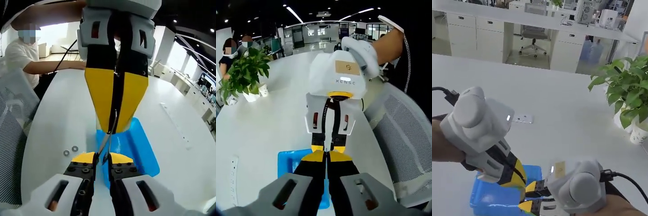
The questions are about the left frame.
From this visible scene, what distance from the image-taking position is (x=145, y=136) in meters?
0.22

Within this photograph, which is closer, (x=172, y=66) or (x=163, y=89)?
(x=163, y=89)

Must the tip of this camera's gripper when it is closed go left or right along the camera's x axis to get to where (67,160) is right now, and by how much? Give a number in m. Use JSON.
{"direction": "left", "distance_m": 0.090}

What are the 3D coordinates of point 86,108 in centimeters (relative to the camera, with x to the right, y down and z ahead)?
(-7.3, 0.1, 32.0)

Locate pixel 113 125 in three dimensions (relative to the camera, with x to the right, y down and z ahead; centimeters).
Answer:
(0.4, 1.3, 6.9)

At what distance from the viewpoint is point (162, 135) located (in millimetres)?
303

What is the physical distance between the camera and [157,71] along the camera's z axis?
10.157ft

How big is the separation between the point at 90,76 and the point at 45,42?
473.9 cm

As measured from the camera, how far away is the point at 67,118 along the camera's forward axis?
0.884ft

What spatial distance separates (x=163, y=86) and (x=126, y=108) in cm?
86.8

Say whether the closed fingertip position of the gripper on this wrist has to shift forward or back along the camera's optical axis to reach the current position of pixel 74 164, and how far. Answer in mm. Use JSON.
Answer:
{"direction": "back", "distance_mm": 54}

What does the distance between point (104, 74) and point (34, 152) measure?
0.787ft

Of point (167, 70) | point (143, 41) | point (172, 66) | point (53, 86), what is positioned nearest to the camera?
point (143, 41)

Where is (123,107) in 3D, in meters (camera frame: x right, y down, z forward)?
(0.011, -0.001, 0.068)

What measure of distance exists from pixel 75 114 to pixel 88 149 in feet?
0.40

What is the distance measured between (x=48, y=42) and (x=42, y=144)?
15.337ft

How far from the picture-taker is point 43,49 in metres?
2.63

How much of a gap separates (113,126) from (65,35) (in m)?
4.46

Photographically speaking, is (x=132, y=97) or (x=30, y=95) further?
(x=30, y=95)

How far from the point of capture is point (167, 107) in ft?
1.56

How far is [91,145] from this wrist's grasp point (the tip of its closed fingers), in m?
0.11

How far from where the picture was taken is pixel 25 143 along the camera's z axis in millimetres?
190

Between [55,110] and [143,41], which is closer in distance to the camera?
[143,41]

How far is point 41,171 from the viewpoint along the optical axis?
13.7 centimetres

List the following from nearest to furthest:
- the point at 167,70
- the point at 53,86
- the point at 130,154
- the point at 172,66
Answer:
1. the point at 130,154
2. the point at 53,86
3. the point at 167,70
4. the point at 172,66

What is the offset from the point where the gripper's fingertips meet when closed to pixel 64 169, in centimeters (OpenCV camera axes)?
(-9.3, 7.0, 3.7)

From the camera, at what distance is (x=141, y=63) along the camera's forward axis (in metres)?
0.07
